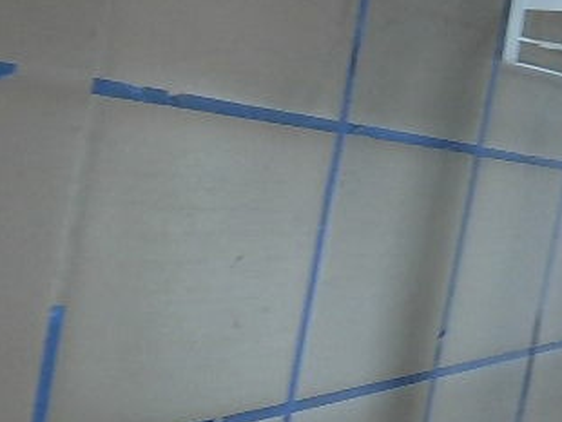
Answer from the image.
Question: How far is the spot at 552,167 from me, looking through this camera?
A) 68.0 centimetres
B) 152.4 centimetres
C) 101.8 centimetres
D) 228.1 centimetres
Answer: C

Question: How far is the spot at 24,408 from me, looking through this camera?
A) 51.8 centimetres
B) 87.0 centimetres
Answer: A

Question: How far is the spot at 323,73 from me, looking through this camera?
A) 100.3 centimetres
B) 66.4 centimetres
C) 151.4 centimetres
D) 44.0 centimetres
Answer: B

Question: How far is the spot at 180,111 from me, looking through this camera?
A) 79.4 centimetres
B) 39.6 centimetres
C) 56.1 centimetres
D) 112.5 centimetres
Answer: C

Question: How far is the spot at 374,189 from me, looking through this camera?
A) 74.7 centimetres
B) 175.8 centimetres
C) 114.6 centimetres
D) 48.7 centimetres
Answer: A

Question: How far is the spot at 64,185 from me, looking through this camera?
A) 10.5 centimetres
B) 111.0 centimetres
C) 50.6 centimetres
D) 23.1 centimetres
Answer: C

